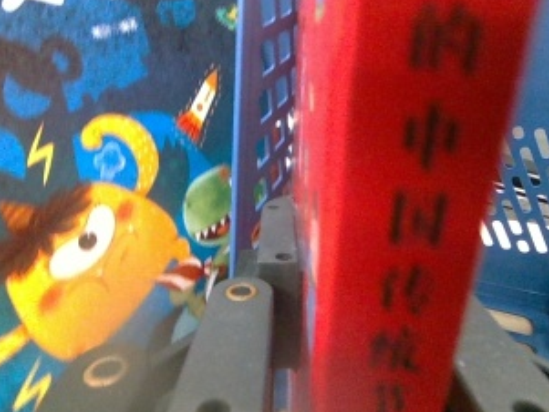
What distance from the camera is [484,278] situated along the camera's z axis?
276mm

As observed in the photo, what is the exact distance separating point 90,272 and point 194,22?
133mm

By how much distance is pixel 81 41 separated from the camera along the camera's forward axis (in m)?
0.16

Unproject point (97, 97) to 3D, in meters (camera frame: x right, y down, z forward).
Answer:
(-0.075, -0.046, 0.169)

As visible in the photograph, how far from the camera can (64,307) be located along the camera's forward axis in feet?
0.56

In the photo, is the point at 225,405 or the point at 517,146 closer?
the point at 225,405

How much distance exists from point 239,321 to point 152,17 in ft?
0.55

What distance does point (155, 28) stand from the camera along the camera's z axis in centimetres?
18.6

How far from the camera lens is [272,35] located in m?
0.16

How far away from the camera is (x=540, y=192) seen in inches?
8.97

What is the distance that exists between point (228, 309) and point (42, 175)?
123mm

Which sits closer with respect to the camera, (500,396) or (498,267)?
(500,396)

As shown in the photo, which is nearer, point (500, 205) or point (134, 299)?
point (134, 299)

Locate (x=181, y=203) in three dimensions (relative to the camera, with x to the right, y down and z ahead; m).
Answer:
(-0.050, -0.001, 0.213)

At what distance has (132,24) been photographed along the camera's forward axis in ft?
0.58

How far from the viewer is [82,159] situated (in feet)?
0.55
